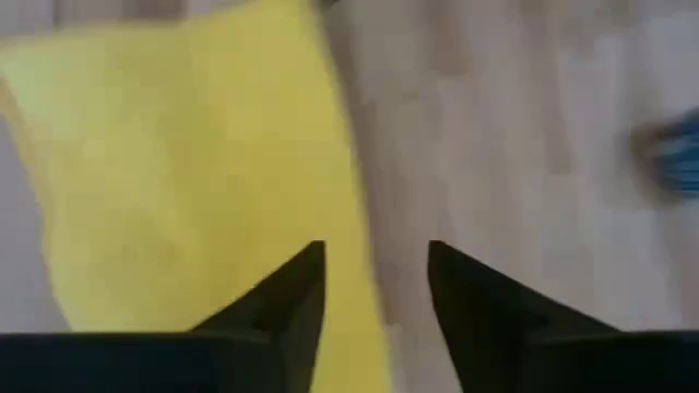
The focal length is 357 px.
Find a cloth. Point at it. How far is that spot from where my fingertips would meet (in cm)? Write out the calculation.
Where the fingertips would meet: pixel (384, 258), depth ≈ 10.9 cm
Cloth: pixel (175, 164), depth ≈ 17.5 cm
Forward = object depth − fingertip depth = 17.5 − 10.9 = 6.6 cm
Right of the fingertips ≈ -9.7 cm
Down from the fingertips ≈ -3.5 cm
Straight-line distance = √(forward² + right² + down²) = √(6.6² + (-9.7)² + (-3.5)²) = 12.2 cm
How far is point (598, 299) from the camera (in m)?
0.227
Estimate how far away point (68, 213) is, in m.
0.164
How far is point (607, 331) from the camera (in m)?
0.058
